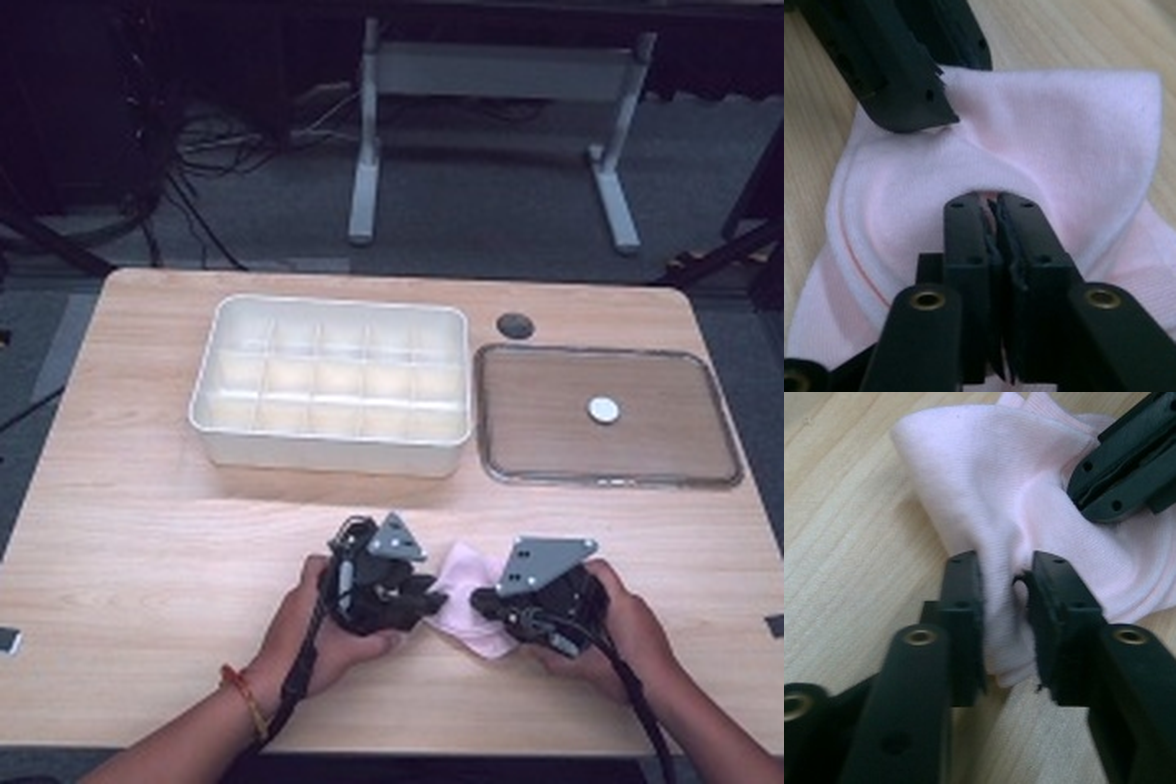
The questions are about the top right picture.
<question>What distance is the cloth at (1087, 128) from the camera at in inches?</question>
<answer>4.1 in.</answer>
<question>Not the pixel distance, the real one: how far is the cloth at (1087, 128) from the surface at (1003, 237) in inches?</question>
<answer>1.7 in.</answer>
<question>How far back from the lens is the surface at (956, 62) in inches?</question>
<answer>4.6 in.</answer>
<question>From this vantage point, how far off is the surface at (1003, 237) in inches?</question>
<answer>3.0 in.</answer>
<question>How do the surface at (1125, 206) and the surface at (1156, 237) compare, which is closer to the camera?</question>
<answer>The surface at (1125, 206).</answer>
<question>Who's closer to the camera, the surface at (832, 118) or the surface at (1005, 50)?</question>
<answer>The surface at (832, 118).</answer>
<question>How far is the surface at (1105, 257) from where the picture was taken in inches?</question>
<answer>4.2 in.</answer>
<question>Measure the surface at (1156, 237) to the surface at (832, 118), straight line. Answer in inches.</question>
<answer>4.0 in.</answer>
